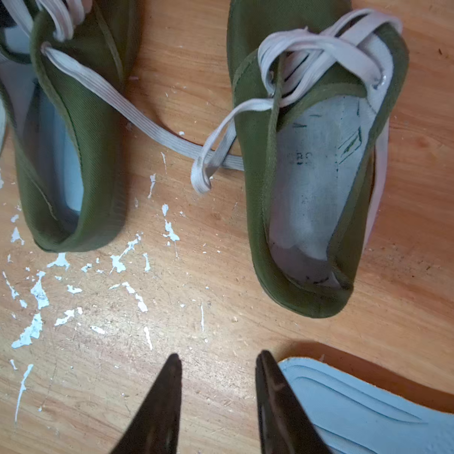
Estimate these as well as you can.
Q1. Could you work out the full three-part move from my fingertips to the insole @ x=363, y=420?
A1. Right: 11 cm / down: 13 cm / forward: 5 cm.

Q2. whats the distance gripper tips -> the shoe @ x=317, y=65
A2. Roughly 15 cm.

